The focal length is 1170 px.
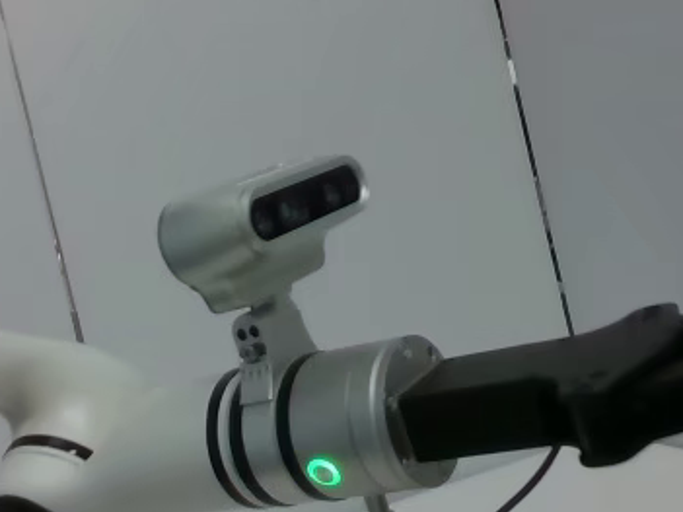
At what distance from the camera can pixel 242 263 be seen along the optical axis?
1.556 ft

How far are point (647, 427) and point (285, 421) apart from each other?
14.9 cm

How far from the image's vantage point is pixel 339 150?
0.96 metres

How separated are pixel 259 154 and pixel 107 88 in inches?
5.06

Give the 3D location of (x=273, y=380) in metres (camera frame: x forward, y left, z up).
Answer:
(0.496, 0.029, -0.052)

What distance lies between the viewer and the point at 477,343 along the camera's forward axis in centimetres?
100.8

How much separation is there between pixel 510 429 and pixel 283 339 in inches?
4.30

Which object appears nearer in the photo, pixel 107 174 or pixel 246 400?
pixel 246 400

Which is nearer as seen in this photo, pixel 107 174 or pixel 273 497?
pixel 273 497

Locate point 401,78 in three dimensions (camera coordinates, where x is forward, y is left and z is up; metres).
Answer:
(0.986, -0.051, 0.149)

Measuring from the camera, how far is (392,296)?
98.0 centimetres

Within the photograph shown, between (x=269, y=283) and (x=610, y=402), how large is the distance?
0.15 meters

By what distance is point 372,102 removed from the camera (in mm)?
976

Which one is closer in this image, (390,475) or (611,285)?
(390,475)

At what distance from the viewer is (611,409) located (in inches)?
16.44

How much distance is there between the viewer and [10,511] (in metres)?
0.55

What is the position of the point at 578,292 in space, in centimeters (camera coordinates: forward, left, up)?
(102.6, -20.7, -3.2)

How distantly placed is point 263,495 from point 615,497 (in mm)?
430

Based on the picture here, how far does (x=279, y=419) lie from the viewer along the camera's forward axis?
49.0 centimetres

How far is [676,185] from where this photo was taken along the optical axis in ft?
2.94

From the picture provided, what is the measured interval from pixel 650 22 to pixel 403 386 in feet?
1.66
